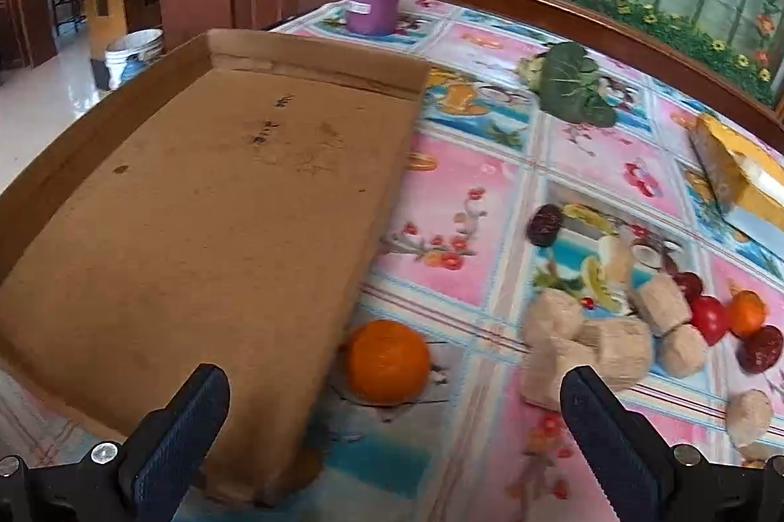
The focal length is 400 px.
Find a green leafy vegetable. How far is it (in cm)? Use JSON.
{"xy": [573, 83], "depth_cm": 33.0}
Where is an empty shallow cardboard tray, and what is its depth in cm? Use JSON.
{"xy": [191, 219], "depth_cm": 19.3}
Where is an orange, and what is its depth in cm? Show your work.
Pixel: (388, 360)
Endpoints: (342, 366), (431, 360)
Span in pixels = √((431 - 342)² + (366 - 360)²) = 89 px
True span ≈ 3.3 cm
Distance = focal length × true span / span in pixels = 400 × 3.3 / 89 = 14.8 cm
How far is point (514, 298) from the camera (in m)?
0.193
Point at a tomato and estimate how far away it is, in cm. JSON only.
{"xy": [709, 317], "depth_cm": 17.0}
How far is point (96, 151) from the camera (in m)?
0.211
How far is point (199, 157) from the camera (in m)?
0.227
